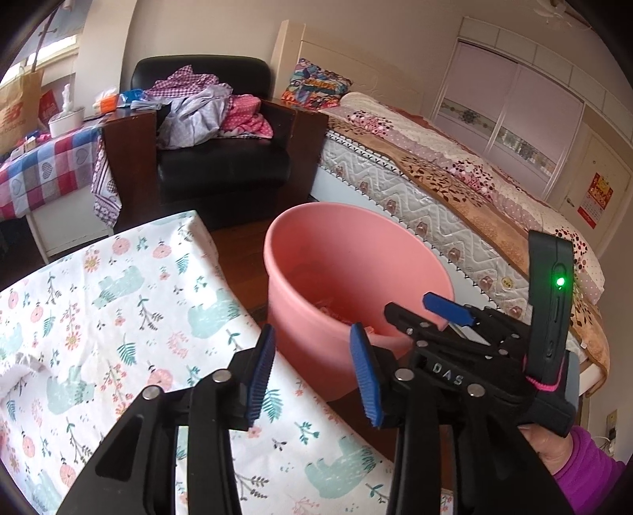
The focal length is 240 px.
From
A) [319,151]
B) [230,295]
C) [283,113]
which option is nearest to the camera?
[230,295]

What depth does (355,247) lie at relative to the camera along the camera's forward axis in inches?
14.77

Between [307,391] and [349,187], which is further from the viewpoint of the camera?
[349,187]

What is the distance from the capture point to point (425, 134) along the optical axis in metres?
1.001

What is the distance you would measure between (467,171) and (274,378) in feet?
3.565

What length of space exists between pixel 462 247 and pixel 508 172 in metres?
2.331

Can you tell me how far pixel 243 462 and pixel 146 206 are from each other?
877 mm

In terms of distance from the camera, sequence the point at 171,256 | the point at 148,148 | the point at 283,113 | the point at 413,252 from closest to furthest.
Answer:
1. the point at 171,256
2. the point at 413,252
3. the point at 148,148
4. the point at 283,113

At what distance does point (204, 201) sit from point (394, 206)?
29.16 inches

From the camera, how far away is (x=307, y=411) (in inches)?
6.27

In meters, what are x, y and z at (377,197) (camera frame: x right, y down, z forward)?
(0.255, -0.292, 0.943)

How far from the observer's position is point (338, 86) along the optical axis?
121.8 cm

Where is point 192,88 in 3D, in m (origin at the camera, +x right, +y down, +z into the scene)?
(-0.591, -0.873, 0.826)

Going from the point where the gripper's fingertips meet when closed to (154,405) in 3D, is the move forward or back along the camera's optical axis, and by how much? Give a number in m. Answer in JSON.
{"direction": "back", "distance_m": 0.073}

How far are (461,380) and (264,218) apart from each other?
3.669 feet

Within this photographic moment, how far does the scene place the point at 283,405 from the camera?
0.530ft

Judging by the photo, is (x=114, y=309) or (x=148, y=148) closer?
(x=114, y=309)

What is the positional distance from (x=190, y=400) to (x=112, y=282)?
217mm

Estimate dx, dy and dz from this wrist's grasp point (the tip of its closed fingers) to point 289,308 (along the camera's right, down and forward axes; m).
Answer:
(-0.022, 0.000, 0.082)

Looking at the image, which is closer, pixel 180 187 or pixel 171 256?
pixel 171 256

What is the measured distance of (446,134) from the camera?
5.138 ft

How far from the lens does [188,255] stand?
239mm

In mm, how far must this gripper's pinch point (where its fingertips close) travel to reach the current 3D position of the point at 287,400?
74

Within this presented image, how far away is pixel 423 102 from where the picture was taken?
208.0cm

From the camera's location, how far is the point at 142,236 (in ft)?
0.774

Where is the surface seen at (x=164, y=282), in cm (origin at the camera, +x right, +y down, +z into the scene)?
(-15.4, 1.3, 21.5)

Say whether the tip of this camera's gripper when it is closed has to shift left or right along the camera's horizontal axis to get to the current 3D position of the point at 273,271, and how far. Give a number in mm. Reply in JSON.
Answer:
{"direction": "left", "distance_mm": 35}
